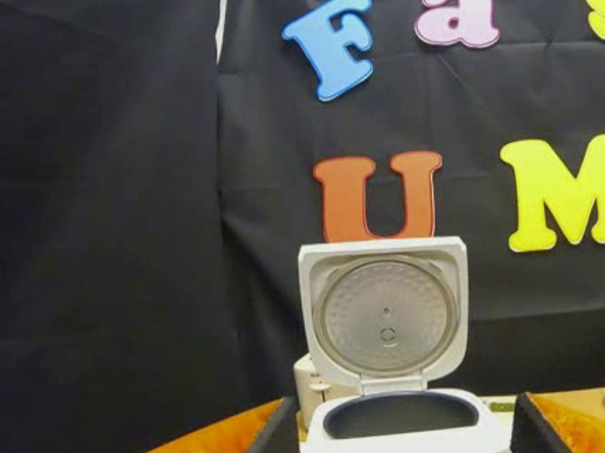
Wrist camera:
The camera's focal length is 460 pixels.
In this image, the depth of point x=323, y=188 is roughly 43.5 inches.
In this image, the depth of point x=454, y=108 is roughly 40.1 inches.
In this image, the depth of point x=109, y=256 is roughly 34.8 inches.
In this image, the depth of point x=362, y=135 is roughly 42.9 inches.
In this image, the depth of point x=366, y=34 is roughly 43.1 inches.
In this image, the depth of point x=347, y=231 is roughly 42.5 inches.
